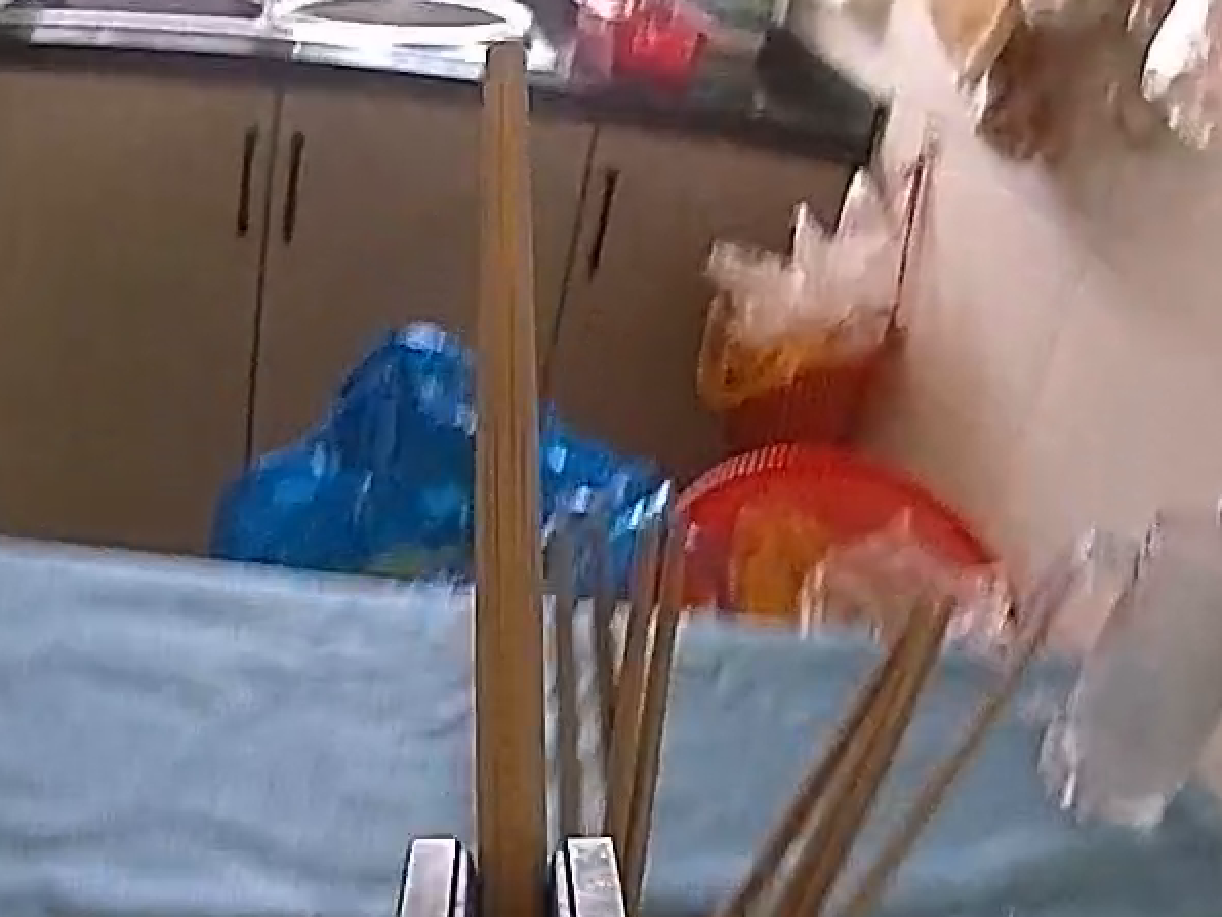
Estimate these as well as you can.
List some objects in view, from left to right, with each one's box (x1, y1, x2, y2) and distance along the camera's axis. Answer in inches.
blue plastic bag: [213, 324, 670, 589]; 39.2 in
red plastic basket: [681, 443, 996, 620]; 41.9 in
white plastic bag: [707, 174, 906, 351]; 49.8 in

